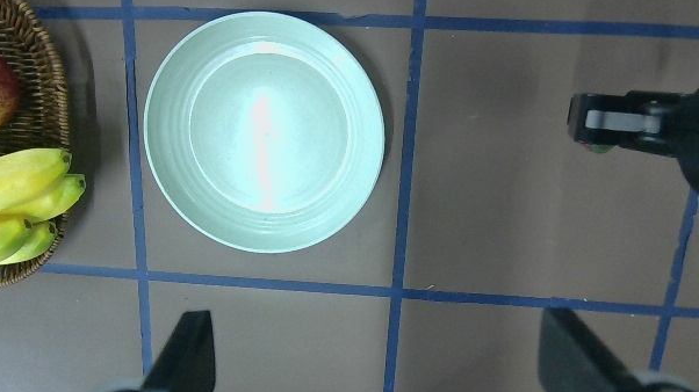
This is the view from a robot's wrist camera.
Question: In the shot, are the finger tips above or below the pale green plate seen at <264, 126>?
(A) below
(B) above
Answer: A

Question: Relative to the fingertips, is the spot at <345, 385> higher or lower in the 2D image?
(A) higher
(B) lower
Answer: B

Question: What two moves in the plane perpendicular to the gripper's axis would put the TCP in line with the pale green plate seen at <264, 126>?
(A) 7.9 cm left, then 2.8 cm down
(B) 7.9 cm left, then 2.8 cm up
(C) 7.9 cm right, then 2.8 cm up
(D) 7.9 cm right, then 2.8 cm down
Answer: B

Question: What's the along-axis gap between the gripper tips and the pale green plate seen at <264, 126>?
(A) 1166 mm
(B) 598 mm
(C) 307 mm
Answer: C

